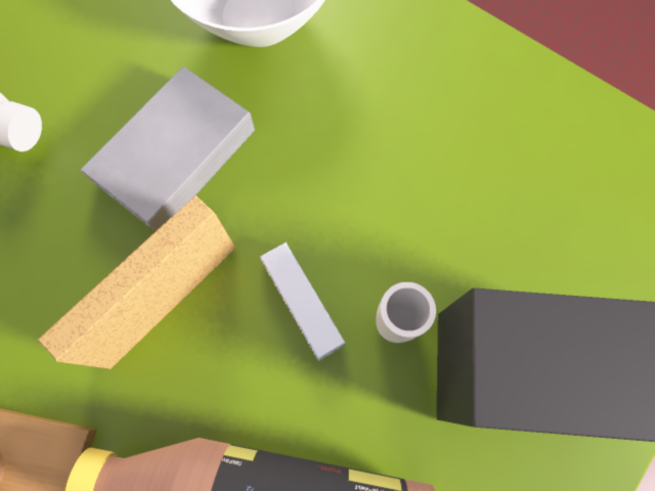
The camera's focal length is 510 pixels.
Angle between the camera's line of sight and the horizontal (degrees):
73°
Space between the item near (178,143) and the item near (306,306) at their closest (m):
0.068m
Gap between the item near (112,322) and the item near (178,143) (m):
0.029m
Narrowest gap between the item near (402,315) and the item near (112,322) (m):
0.102m
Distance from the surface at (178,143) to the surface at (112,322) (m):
0.128m
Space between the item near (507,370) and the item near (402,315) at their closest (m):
0.011m
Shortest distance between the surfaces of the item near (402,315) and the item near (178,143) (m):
0.147m
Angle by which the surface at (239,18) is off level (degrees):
0°
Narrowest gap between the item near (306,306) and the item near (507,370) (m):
0.059m
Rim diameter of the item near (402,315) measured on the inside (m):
0.024m
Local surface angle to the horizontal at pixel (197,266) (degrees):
90°
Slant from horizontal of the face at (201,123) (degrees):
0°
